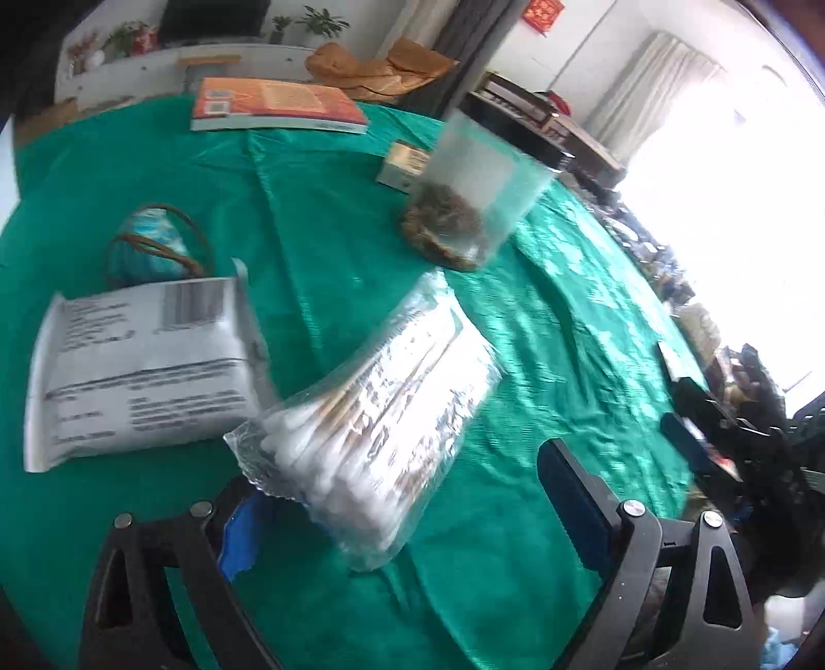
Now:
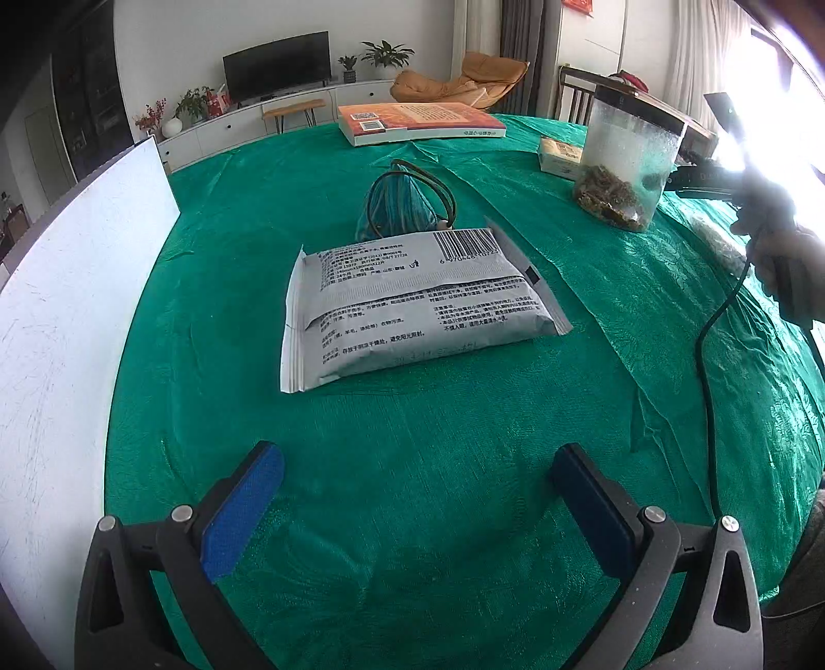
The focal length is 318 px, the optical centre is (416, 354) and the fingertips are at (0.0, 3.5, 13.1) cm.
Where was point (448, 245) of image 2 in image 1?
[172, 307]
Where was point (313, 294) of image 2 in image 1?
[54, 358]
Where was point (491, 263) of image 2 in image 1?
[203, 338]
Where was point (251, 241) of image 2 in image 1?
[43, 261]
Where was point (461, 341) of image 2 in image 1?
[152, 442]
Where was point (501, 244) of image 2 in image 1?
[237, 304]
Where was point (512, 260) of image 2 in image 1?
[239, 330]
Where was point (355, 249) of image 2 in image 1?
[90, 306]
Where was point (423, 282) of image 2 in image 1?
[129, 363]
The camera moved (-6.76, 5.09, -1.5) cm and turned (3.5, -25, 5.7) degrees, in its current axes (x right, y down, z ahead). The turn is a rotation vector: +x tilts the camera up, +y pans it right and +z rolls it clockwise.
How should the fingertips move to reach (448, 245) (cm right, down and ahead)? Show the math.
Same point in image 1: (172, 307)
Lens distortion: too large to triangulate
Depth by eye: about 15.5 cm
Right of the camera: about 1.6 cm
Down from the camera: about -5.6 cm
From the fingertips = (right, down, depth) - fingertips = (1.6, -5.6, 15.5) - (0.0, 3.5, 13.1) = (1.6, -9.1, 2.4) cm
Between the fingers? no
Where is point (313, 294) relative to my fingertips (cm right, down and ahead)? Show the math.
Same point in image 1: (54, 358)
Lens distortion: too large to triangulate
Depth by eye: about 14.1 cm
Right of the camera: about -4.8 cm
Down from the camera: about -2.8 cm
From the fingertips = (right, down, depth) - fingertips = (-4.8, -2.8, 14.1) - (0.0, 3.5, 13.1) = (-4.8, -6.3, 1.0) cm
Between the fingers? no
